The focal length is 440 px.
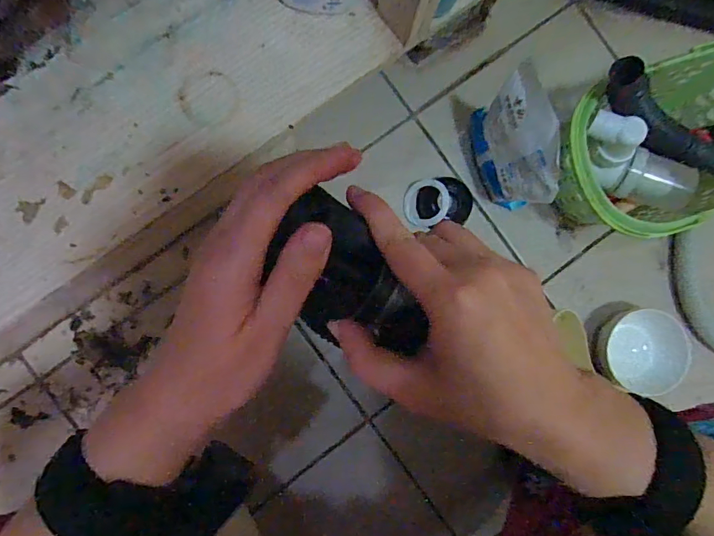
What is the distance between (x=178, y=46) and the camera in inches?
18.89

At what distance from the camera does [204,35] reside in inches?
19.05

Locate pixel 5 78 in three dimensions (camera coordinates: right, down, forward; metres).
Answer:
(-0.368, -0.198, 0.464)

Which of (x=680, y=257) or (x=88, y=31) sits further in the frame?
(x=680, y=257)

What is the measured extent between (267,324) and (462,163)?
0.505 meters

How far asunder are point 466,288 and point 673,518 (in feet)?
0.768

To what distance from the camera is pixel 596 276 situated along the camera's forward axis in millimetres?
618

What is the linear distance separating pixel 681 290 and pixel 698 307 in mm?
30

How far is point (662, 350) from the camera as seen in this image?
58.4cm

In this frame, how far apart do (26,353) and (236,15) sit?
485mm

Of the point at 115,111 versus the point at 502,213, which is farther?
the point at 502,213

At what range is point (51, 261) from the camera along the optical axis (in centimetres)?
45.7

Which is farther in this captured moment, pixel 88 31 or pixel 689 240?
pixel 689 240

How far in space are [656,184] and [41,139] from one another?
2.375 feet

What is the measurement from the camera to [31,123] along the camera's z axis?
0.461 metres

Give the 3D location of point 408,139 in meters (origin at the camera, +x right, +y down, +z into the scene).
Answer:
(0.076, -0.186, 0.629)

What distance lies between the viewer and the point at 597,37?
25.04 inches

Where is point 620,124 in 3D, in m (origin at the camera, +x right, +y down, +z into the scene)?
(0.287, -0.156, 0.466)

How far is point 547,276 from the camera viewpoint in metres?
0.615

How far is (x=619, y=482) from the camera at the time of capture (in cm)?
19.1

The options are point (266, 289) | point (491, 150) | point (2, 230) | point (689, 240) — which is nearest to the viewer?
point (266, 289)

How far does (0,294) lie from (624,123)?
2.220 ft

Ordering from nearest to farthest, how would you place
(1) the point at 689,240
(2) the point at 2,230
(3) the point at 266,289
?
(3) the point at 266,289 < (2) the point at 2,230 < (1) the point at 689,240
